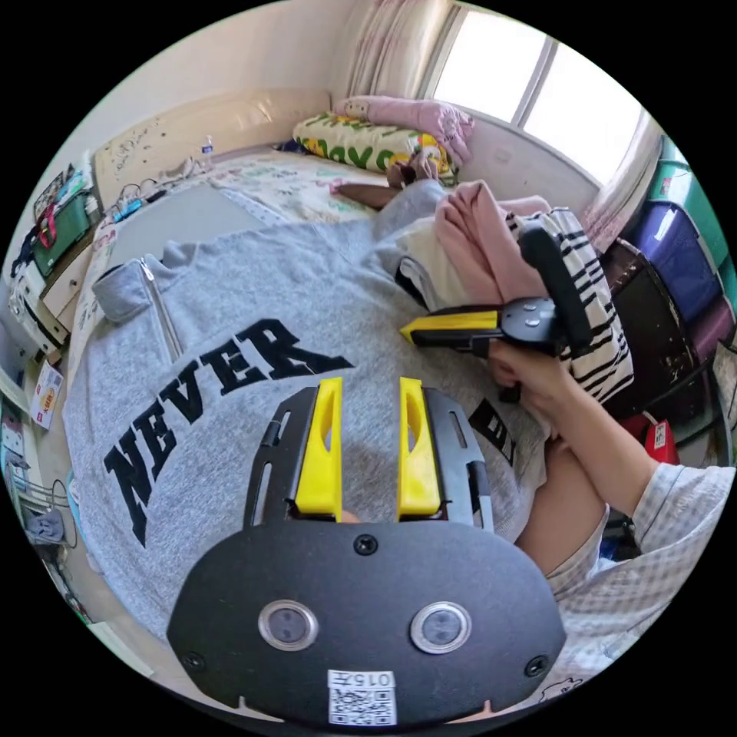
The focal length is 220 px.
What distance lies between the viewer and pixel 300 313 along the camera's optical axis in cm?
28.2

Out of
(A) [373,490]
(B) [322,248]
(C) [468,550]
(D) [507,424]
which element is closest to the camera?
(C) [468,550]

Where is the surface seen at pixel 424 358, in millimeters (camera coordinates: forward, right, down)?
(285, 72, -23)

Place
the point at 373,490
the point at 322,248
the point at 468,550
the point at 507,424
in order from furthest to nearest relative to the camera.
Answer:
the point at 322,248 → the point at 507,424 → the point at 373,490 → the point at 468,550

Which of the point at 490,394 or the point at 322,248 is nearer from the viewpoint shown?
the point at 490,394

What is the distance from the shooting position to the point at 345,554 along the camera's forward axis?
0.04 meters

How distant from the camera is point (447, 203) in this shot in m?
0.25

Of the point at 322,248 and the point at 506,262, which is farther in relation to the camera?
the point at 322,248

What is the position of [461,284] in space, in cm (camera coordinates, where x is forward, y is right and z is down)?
(28.4, 13.2, -13.3)

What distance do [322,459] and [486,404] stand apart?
0.826 feet

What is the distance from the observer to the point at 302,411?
9.5cm

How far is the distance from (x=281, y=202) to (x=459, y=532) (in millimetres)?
754

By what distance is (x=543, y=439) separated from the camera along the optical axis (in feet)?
0.81

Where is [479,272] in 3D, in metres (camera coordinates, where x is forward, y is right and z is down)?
(0.261, 0.152, -0.144)

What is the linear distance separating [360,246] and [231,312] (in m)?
0.28

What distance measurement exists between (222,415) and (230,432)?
0.02 metres

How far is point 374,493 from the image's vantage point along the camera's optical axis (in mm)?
186

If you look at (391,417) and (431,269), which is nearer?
(391,417)

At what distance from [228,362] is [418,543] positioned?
0.26 metres

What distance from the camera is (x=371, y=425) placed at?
0.22 m

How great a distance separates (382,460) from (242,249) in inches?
17.26

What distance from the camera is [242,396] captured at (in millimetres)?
204

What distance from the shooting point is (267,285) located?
299mm
